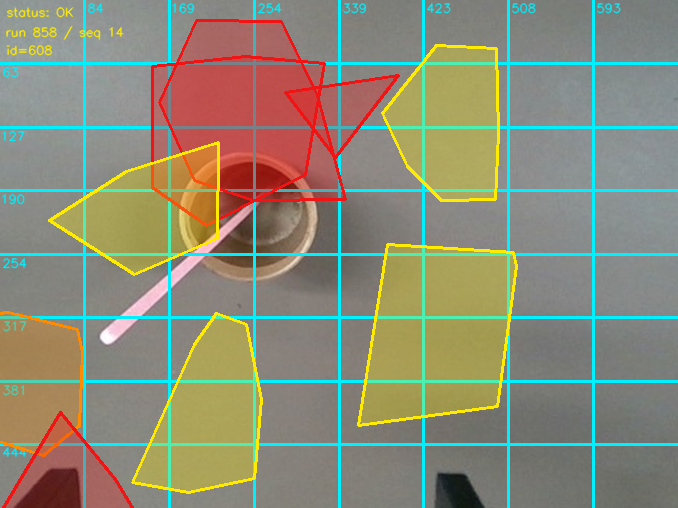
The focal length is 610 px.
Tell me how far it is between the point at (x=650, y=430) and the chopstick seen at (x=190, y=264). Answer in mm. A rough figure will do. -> ~439 mm
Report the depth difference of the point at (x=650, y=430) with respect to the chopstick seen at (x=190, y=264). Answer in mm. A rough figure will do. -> ~211 mm
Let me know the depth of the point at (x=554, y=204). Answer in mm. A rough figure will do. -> ~504 mm
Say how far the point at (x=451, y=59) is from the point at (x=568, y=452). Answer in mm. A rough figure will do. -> ~351 mm
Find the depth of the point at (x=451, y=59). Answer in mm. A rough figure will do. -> ~482 mm
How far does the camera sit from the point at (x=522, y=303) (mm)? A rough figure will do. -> ~515 mm
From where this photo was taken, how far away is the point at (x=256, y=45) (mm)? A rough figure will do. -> ~472 mm
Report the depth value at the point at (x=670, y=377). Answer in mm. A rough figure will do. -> ~532 mm
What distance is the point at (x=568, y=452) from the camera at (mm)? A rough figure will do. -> ~538 mm
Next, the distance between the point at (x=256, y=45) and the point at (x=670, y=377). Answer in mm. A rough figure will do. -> ~447 mm
